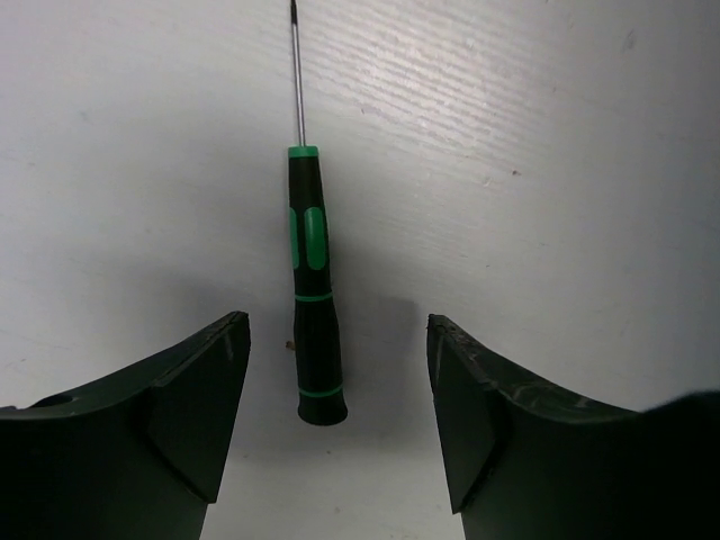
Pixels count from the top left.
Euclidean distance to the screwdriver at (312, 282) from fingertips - 16 millimeters
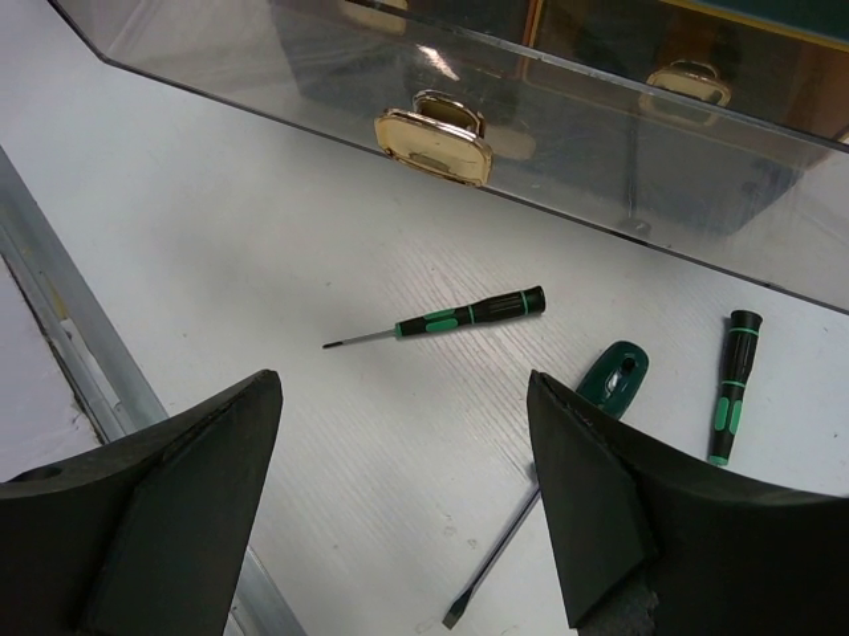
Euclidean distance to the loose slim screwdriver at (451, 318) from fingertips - 189 millimeters
